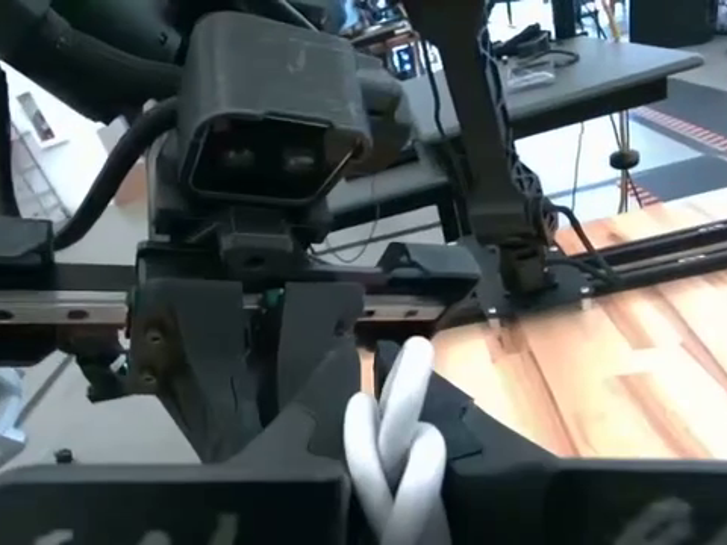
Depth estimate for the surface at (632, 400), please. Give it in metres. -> ~0.476 metres
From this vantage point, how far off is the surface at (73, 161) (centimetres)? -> ~477.5 centimetres
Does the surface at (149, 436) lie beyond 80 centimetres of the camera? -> yep
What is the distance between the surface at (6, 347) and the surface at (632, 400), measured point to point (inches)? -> ~19.7 inches
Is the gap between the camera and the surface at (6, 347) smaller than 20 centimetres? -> yep
